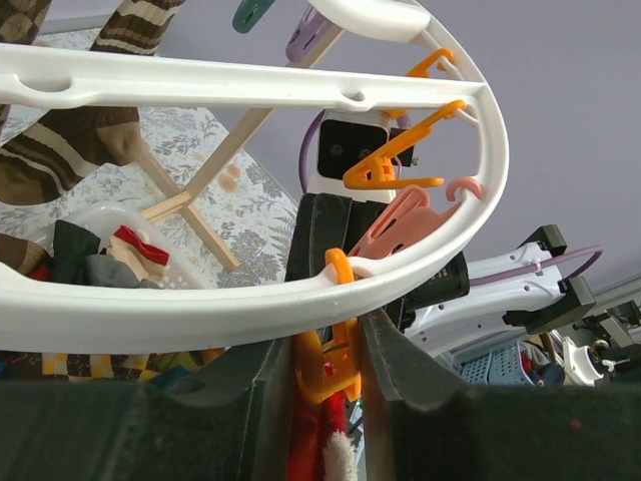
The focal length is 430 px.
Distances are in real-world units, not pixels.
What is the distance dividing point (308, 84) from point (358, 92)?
0.02m

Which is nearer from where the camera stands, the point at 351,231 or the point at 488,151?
the point at 488,151

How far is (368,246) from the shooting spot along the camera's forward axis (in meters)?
0.18

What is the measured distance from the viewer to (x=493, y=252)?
875mm

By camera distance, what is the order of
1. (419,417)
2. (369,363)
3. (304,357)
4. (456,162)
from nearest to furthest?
1. (419,417)
2. (369,363)
3. (304,357)
4. (456,162)

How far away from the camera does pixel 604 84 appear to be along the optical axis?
2.159ft

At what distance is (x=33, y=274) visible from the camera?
43.1cm

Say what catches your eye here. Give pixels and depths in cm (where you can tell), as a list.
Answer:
- orange clip (330, 361): 11.8 cm
- ring (159, 306)

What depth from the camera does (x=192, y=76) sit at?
128 mm

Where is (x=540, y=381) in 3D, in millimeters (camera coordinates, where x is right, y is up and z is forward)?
(481, -307, 914)

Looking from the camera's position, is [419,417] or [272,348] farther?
[272,348]

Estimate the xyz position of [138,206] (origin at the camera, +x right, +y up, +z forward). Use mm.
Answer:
(-275, 51, 661)

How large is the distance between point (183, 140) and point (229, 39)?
0.23 m

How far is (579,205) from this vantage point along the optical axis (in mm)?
766

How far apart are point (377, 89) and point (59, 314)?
0.14m

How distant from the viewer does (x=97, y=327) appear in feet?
0.28

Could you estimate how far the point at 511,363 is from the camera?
0.91 meters

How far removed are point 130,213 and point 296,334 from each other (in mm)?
485
